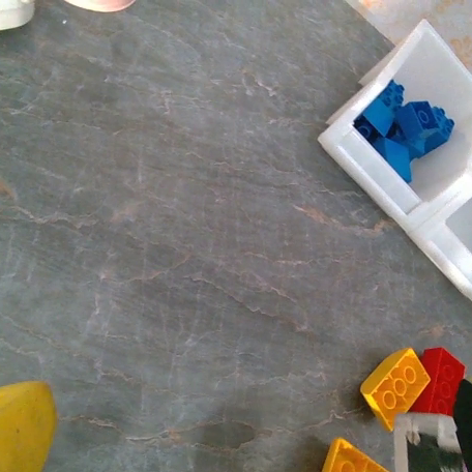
**Question:** Quick one: depth of the small yellow lego @ 397,382 in mm? Reply in plain English.
**Answer:** Roughly 320 mm.

**Question:** For the next grasp on the small yellow lego @ 397,382, shift left or shift right? Reply in plain English.
**Answer:** Right!

**Question:** Sideways, where's the blue lego @ 394,152 compared to the fingertips in mm? Reply in plain English.
**Answer:** It comes to 134 mm right.

**Question:** Looking down the gripper's axis, how far ahead of the tips is the blue lego @ 394,152 in mm? Reply in plain English.
**Answer:** The blue lego @ 394,152 is 319 mm ahead.

